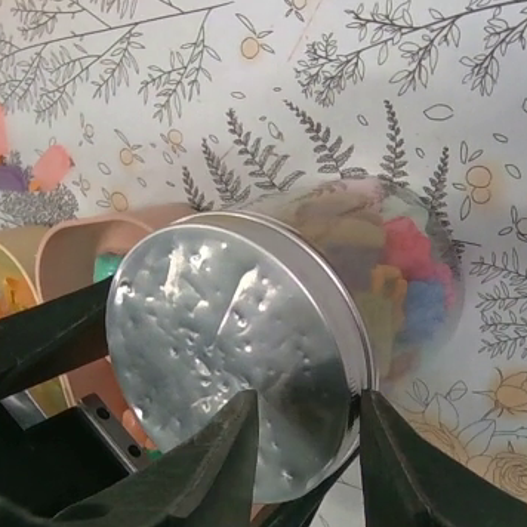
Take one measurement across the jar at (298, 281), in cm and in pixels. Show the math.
Actual size ≈ 12.1 cm
Endpoints: (160, 447), (383, 182)
Size in pixels = √((383 - 160)² + (447 - 182)²) = 346 px
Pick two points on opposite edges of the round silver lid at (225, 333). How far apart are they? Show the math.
Actual size ≈ 8.2 cm
Endpoints: (151, 234), (329, 472)
Size in pixels = √((329 - 151)² + (472 - 234)²) = 297 px
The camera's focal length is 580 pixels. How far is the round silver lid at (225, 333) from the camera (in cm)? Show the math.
Distance from the camera = focal length × actual size / size in pixels = 580 × 8.2 / 297 = 16.0 cm
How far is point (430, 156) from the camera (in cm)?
21.2
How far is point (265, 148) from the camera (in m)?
0.244
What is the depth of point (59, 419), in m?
0.221
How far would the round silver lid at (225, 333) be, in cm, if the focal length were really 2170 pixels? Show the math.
Distance from the camera = focal length × actual size / size in pixels = 2170 × 8.2 / 297 = 59.9 cm
